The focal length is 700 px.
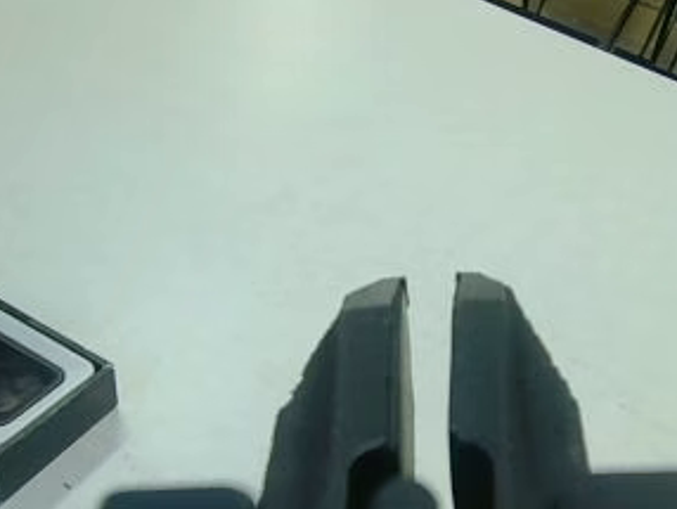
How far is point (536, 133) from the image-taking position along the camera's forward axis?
46.9 centimetres

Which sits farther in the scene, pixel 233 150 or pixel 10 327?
pixel 233 150

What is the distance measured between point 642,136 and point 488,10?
209mm

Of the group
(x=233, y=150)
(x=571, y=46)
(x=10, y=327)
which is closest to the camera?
(x=10, y=327)

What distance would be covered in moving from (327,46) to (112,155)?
20.2cm

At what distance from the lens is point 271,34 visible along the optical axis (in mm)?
518

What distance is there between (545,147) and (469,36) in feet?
0.54

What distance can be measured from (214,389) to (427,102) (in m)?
0.28

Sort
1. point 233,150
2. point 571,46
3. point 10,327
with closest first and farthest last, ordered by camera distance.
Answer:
point 10,327 → point 233,150 → point 571,46

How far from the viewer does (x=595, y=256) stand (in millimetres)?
372

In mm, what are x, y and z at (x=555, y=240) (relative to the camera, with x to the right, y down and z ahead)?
(119, -8, 377)

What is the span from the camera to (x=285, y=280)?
0.32 m

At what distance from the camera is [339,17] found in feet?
1.84

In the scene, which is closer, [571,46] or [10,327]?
[10,327]

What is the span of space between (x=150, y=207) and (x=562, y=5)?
251.7 centimetres

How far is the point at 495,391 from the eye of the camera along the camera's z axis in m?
0.08

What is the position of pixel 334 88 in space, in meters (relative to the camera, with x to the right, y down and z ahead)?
(-0.001, -0.107, 0.471)

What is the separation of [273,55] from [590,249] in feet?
0.82

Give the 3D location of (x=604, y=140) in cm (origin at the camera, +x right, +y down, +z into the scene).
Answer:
(18.5, -8.0, 48.0)

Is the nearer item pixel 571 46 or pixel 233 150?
pixel 233 150

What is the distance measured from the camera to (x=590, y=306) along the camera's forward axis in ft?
1.11

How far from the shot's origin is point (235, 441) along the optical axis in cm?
25.0

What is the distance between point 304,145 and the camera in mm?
410
